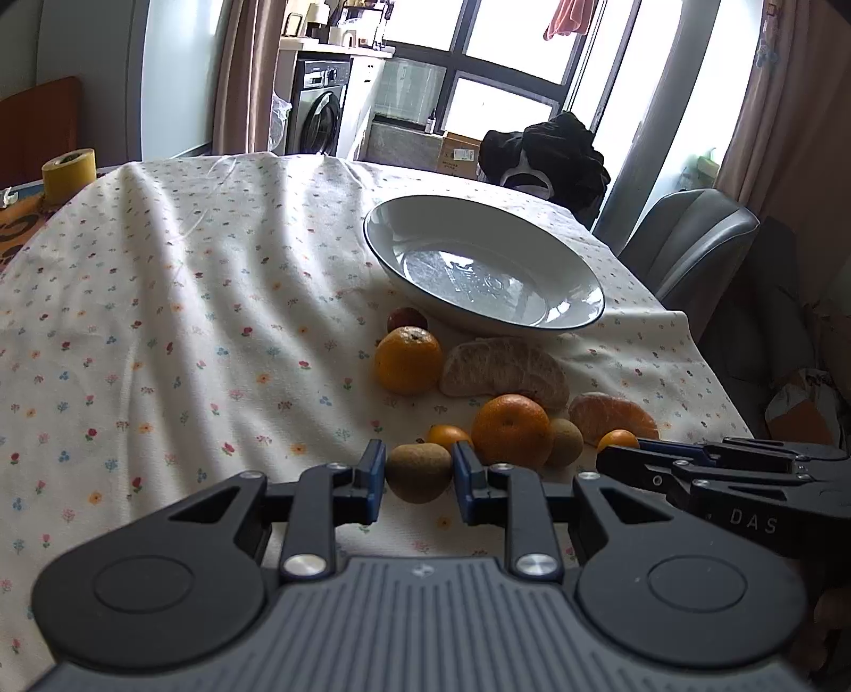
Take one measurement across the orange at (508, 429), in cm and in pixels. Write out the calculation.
Actual span: about 4.1 cm
Edges: (472, 426), (552, 434)
Apparent span = sqrt((552 - 472)^2 + (434 - 426)^2) = 80 px
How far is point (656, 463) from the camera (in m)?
0.158
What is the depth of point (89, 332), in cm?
19.4
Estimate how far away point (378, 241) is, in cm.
29.6
